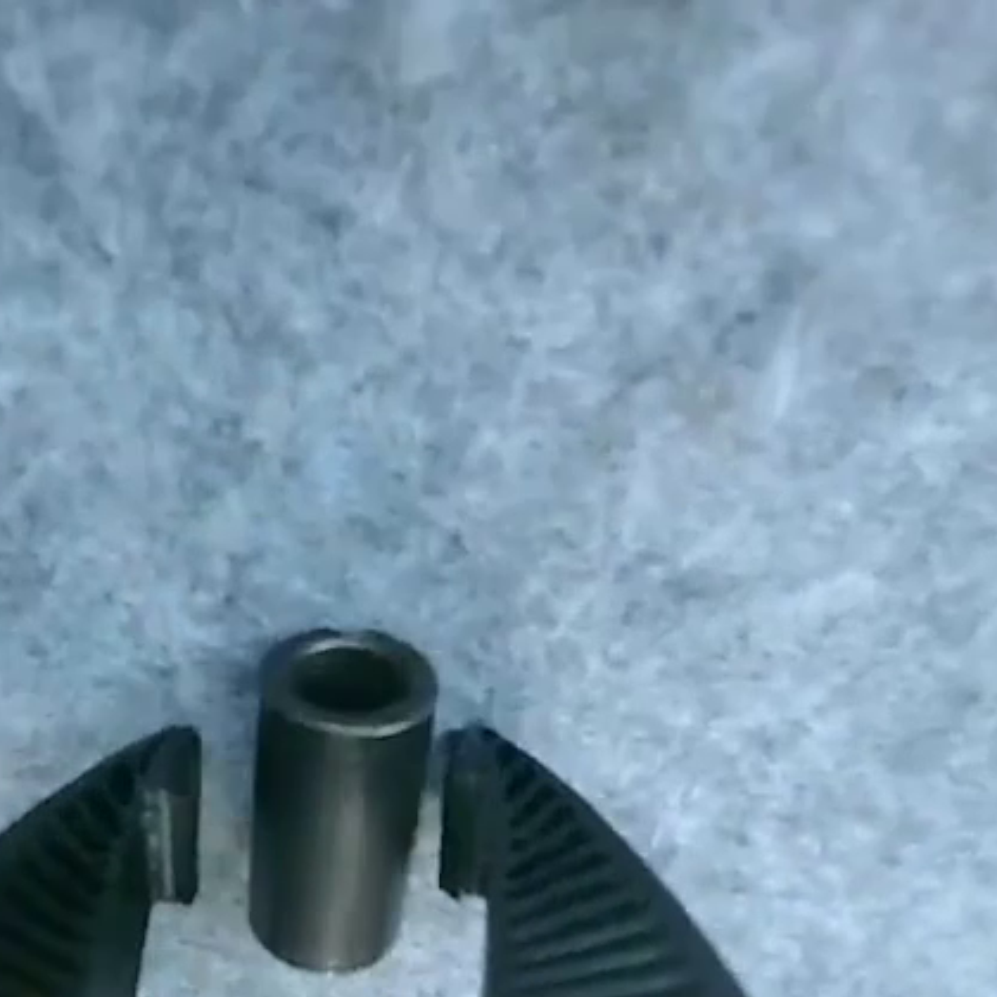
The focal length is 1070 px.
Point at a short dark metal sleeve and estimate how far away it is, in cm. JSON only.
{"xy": [343, 796], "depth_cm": 10.8}
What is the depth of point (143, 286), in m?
0.100
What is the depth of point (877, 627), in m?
0.112
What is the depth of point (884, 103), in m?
0.087
